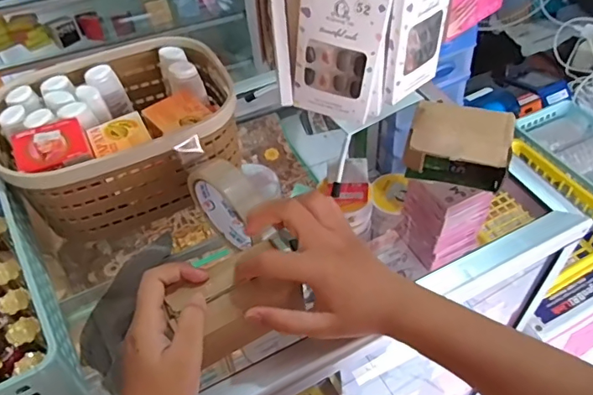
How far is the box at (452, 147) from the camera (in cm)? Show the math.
Edges: (407, 137), (511, 155)
Physical span ≈ 11.0 cm
Span in the image = √((511 − 407)² + (155 − 137)²) = 106 px
Focal length ≈ 490 px
Depth = focal length × physical span / span in the image = 490 × 11.0 / 106 = 50.8 cm
